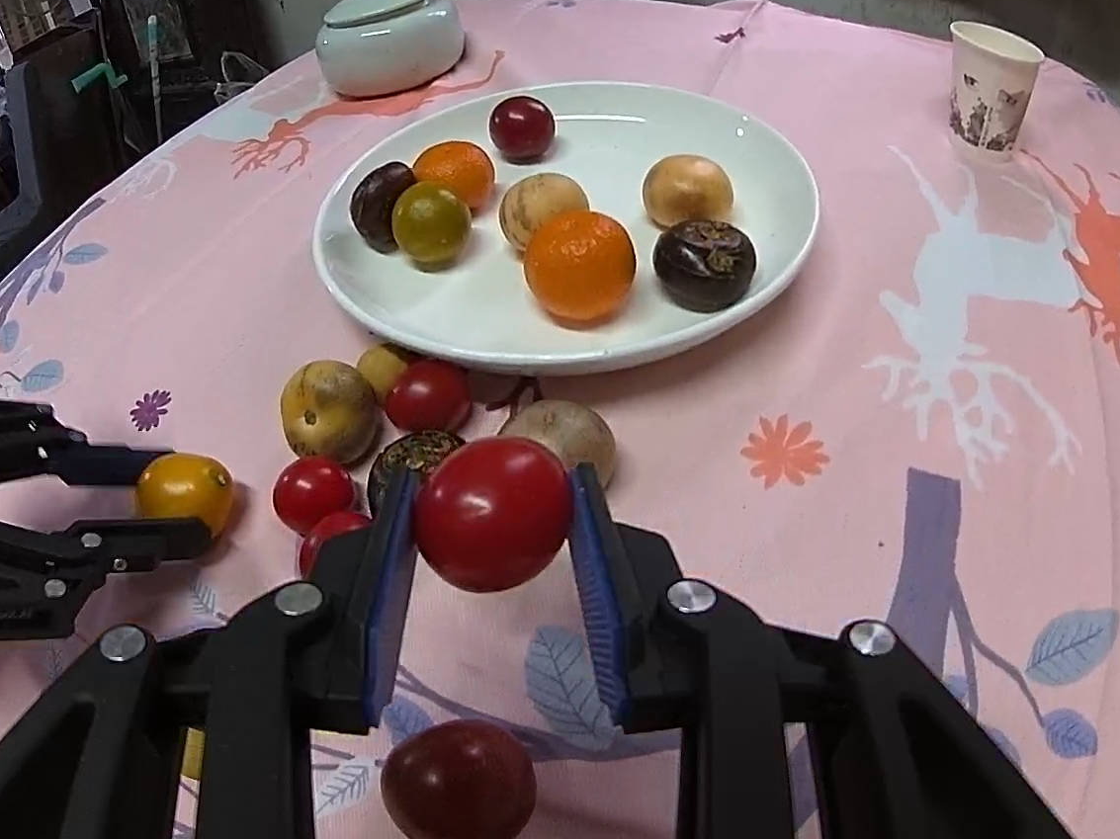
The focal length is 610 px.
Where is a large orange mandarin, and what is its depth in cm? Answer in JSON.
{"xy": [579, 262], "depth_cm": 23.7}
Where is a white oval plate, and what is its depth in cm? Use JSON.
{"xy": [474, 311], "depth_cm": 27.6}
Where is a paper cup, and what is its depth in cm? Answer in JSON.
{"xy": [975, 106], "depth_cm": 28.7}
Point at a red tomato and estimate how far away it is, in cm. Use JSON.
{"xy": [491, 516], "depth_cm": 10.6}
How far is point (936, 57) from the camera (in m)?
0.408
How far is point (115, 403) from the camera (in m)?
0.283
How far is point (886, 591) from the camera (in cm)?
15.5
